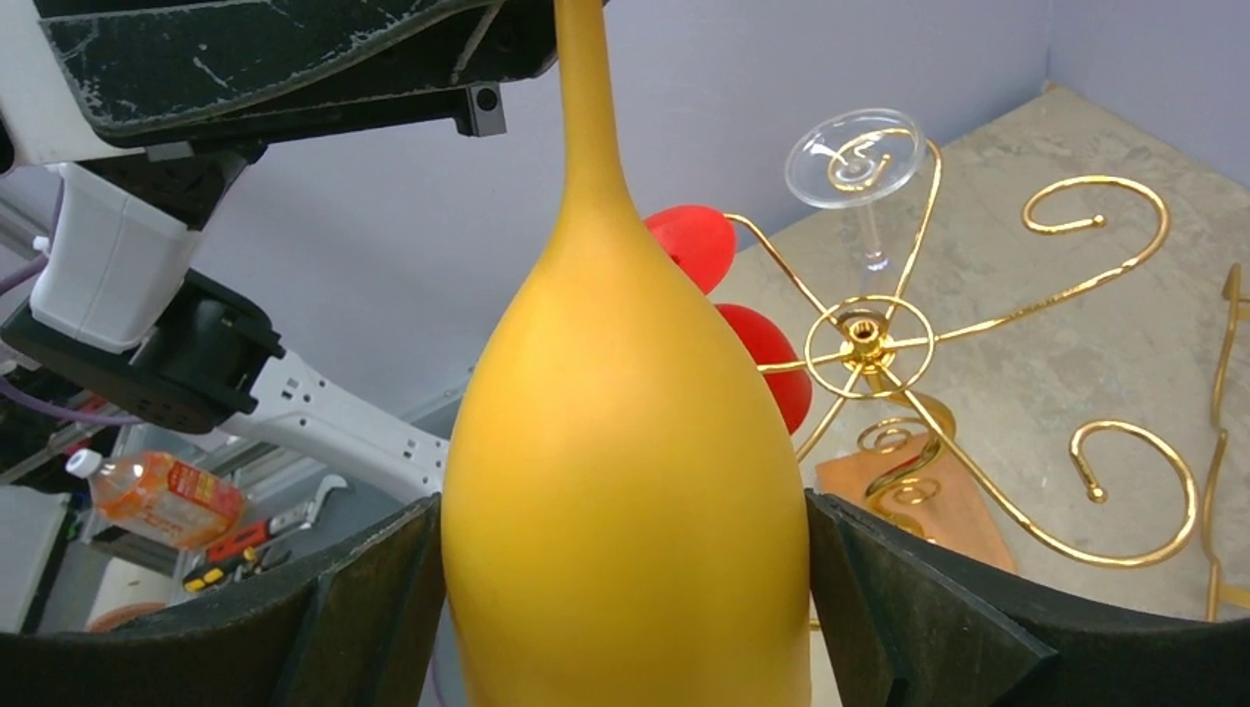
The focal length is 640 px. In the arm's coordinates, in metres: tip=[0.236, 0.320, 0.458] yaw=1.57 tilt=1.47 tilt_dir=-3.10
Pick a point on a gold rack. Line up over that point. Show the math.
Gold rack: at (870, 349)
Where the gripper would land: (628, 475)
Error right in the picture ≈ 0.064 m
Error up in the picture ≈ 0.110 m
Picture right, in the arm's axes = (cos(yaw), sin(yaw)) = (cos(1.57), sin(1.57)) = (0.001, 1.000)
Picture up, in the arm's axes = (-sin(yaw), cos(yaw)) = (-1.000, 0.001)
Move = error right · picture right + error up · picture up = 0.064 · (0.001, 1.000) + 0.110 · (-1.000, 0.001) = (-0.110, 0.064) m
Target = tip + move = (0.236, 0.320) + (-0.110, 0.064) = (0.126, 0.384) m
Distance to move = √((-0.110)² + 0.064²) = 0.127 m
Already lined up (within 0.02 m)? 0.127 ≥ 0.02, so no
